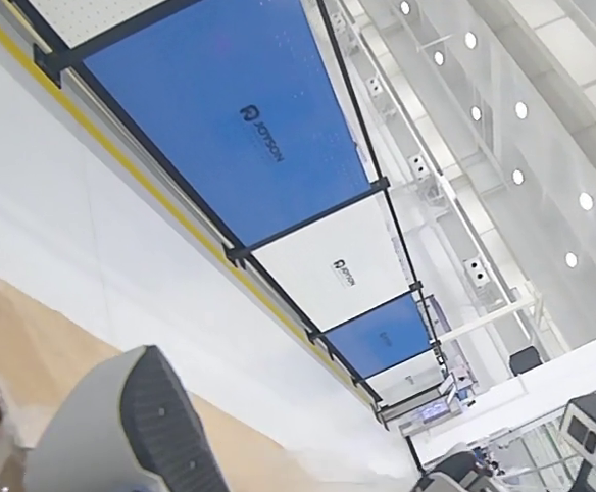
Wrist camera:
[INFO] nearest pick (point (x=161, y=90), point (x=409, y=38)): point (x=161, y=90)
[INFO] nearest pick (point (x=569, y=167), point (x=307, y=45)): point (x=307, y=45)
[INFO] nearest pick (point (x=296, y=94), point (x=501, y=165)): point (x=296, y=94)
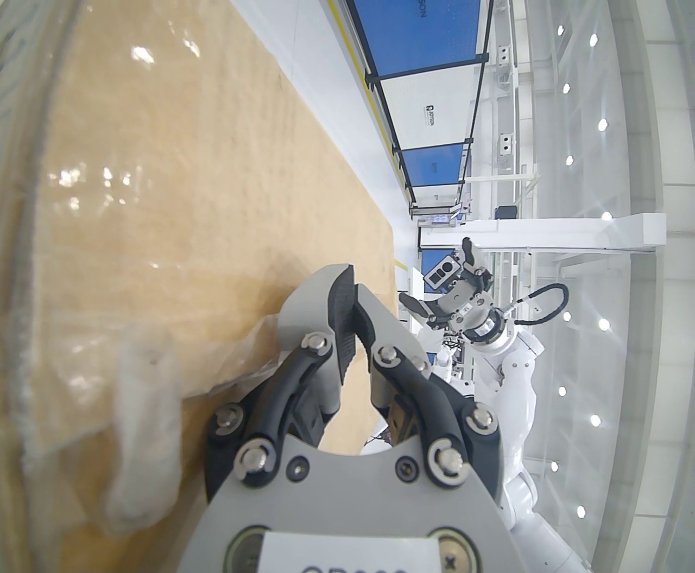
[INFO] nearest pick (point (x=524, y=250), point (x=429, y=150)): point (x=429, y=150)
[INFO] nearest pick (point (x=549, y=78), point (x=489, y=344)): point (x=489, y=344)
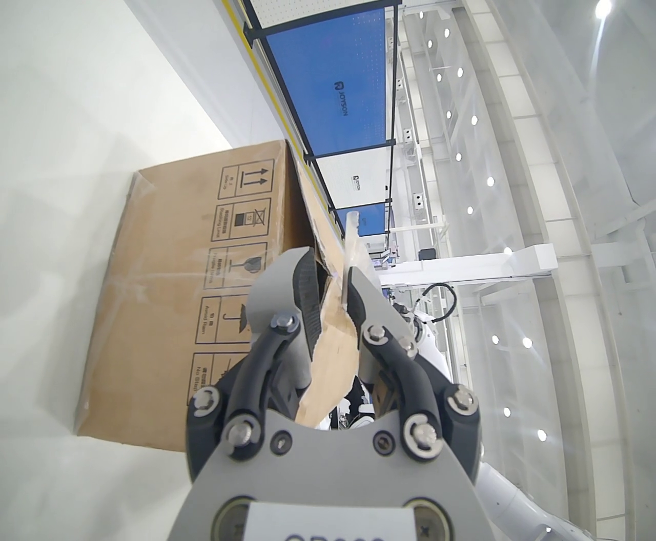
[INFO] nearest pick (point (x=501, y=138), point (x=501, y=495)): point (x=501, y=495)
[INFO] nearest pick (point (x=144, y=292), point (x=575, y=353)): point (x=144, y=292)
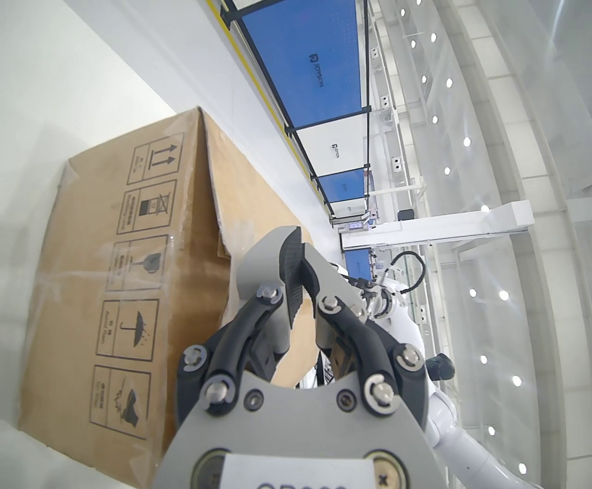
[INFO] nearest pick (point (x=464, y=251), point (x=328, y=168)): point (x=328, y=168)
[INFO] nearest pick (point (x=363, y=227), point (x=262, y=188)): point (x=262, y=188)
